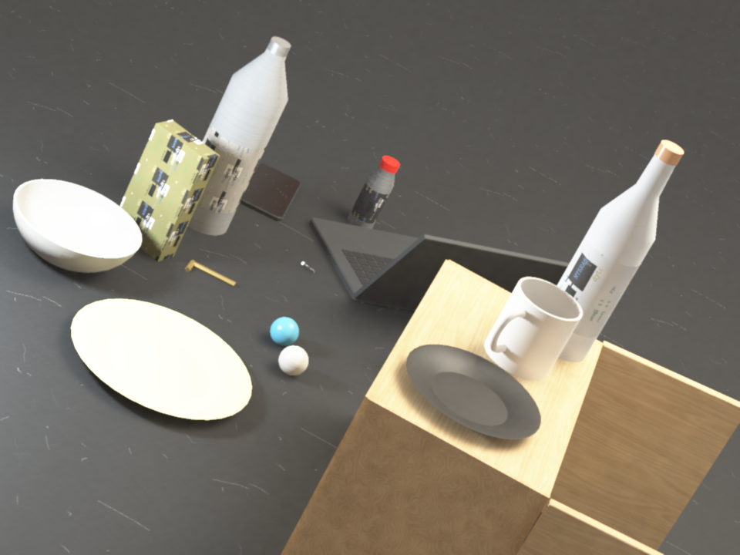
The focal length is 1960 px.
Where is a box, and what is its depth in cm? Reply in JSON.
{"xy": [167, 187], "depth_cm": 275.0}
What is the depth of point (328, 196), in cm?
320.8
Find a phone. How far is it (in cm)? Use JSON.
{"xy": [270, 192], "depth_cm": 310.9}
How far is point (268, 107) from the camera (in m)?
2.822
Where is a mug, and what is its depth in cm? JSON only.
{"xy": [533, 328], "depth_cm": 233.5}
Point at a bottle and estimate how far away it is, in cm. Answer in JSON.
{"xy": [374, 193], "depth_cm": 312.7}
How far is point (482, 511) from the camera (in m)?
2.184
